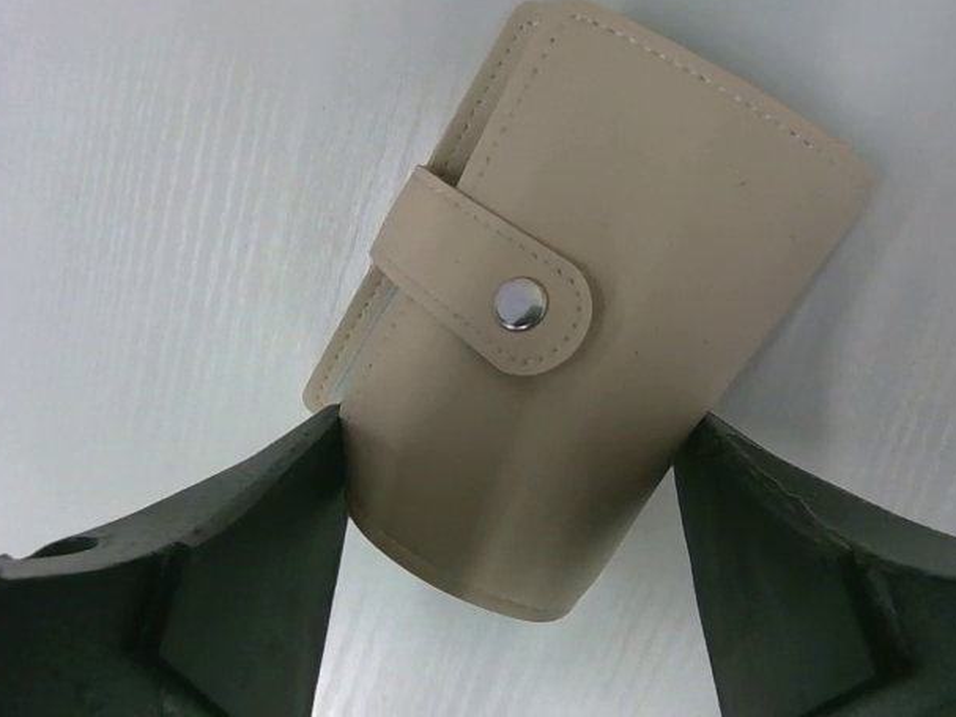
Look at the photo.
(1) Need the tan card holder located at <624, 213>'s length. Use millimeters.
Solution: Roughly 106 mm.
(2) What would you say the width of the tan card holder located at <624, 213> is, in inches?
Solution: Close to 2.8 in.
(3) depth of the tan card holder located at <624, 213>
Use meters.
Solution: I'd estimate 0.116 m.
